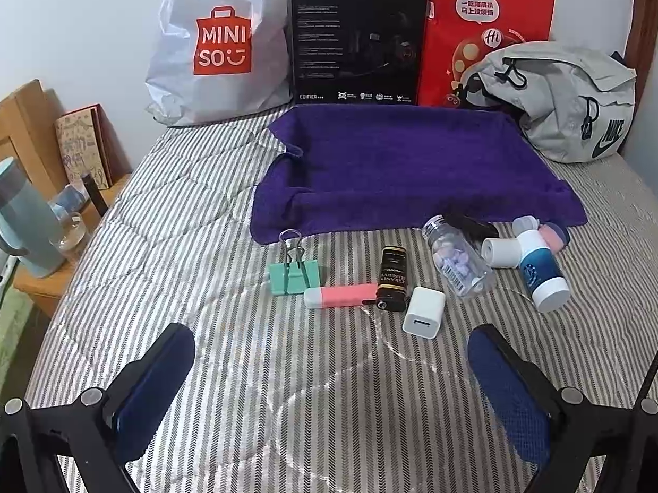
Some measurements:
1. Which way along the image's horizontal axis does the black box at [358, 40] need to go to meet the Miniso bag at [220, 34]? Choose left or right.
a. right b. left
b
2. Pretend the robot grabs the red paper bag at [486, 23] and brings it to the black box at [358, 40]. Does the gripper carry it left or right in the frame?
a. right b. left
b
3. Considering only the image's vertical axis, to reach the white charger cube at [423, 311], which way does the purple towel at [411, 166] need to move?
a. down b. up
a
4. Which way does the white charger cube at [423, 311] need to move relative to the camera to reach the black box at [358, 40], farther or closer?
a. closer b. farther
b
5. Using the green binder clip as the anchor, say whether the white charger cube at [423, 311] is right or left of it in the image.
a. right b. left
a
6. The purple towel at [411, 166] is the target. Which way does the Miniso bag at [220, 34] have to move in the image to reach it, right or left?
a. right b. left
a
